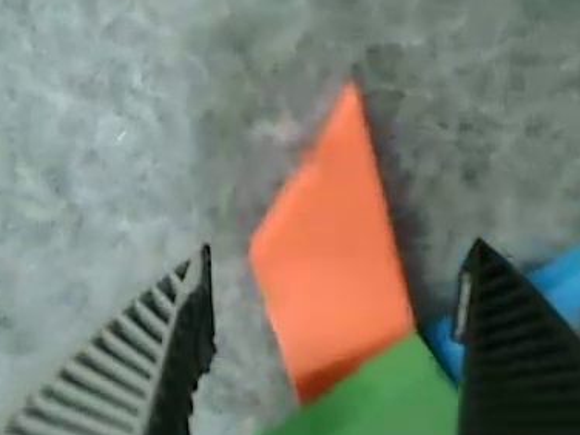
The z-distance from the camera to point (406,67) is 0.111 m.
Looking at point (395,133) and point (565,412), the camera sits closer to point (565,412).
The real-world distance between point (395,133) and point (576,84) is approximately 0.029 m.
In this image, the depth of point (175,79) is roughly 0.111 m.
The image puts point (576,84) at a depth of 0.112 m.
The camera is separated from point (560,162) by 0.119 m.
